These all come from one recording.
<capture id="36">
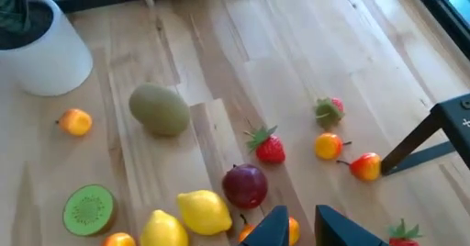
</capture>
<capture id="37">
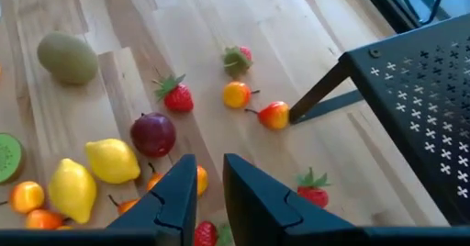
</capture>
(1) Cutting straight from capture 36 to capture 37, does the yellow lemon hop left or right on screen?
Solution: Left
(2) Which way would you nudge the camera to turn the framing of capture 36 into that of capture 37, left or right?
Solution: Right
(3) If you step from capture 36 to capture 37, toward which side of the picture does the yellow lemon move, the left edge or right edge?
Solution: Left edge
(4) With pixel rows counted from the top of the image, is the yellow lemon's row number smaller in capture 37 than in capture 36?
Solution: Yes
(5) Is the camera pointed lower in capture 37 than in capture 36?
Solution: Yes
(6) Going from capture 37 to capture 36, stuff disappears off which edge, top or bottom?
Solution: Bottom
